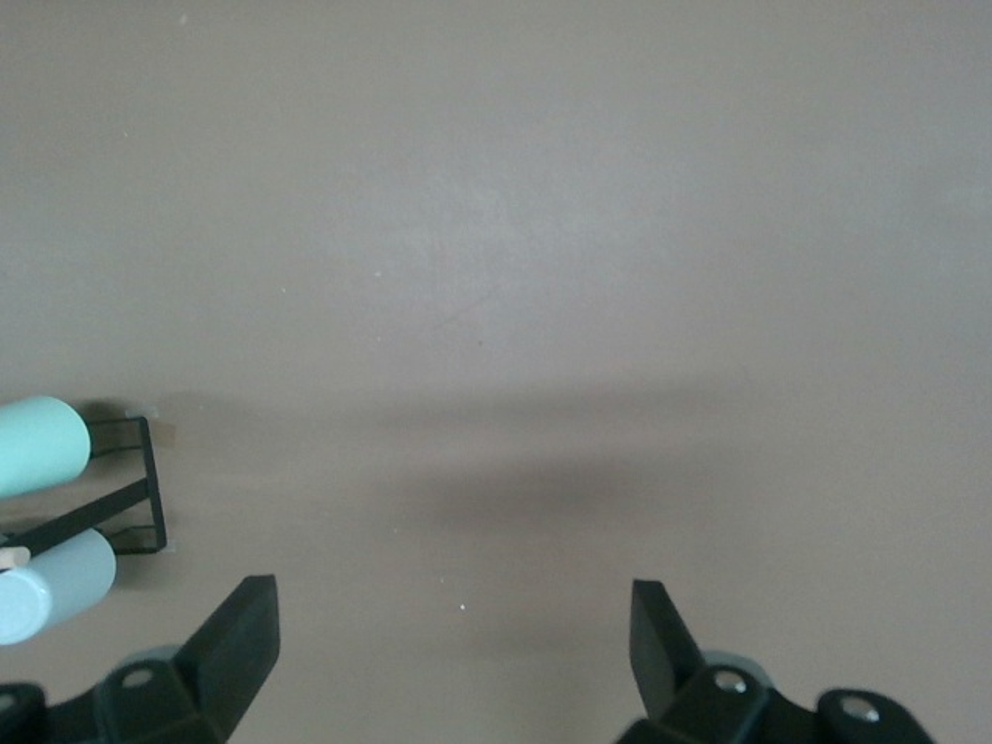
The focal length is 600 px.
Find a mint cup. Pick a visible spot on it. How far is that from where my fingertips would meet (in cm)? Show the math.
Where the fingertips would meet: pixel (460, 592), depth: about 16.4 cm
Mint cup: pixel (39, 444), depth: about 44.5 cm
Ahead = object depth - fingertip depth = 44.5 - 16.4 = 28.1 cm
Right of the fingertips: about -33.4 cm
Down from the fingertips: about -0.8 cm
Distance = sqrt(ahead^2 + right^2 + down^2) = sqrt(28.1^2 + (-33.4)^2 + (-0.8)^2) = 43.7 cm
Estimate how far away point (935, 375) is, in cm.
54.4
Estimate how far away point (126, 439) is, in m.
0.565
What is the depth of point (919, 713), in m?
0.587
